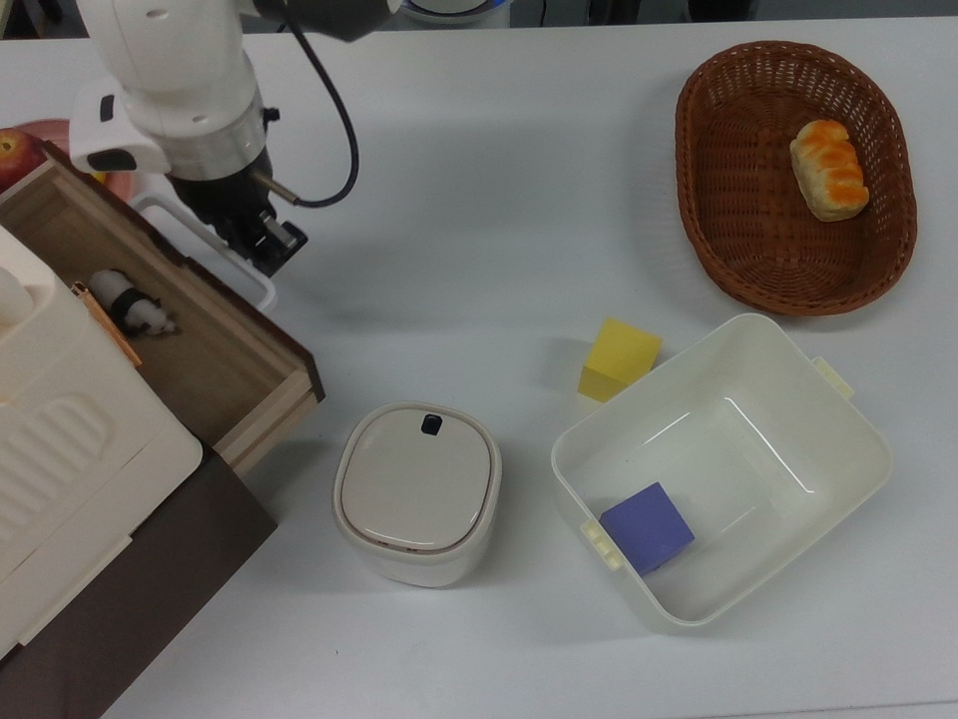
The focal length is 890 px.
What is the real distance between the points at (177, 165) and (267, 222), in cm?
10.4
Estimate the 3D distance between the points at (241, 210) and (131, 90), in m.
0.140
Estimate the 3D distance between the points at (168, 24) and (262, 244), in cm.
27.6
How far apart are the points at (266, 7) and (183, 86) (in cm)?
8.3
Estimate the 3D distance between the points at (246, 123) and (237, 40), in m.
0.063
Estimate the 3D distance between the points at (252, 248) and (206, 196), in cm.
9.4
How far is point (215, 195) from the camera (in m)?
0.642
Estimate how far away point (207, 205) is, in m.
0.653
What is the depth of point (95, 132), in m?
0.591
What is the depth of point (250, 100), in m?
0.588
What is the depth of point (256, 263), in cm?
76.3
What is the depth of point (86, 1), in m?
0.483
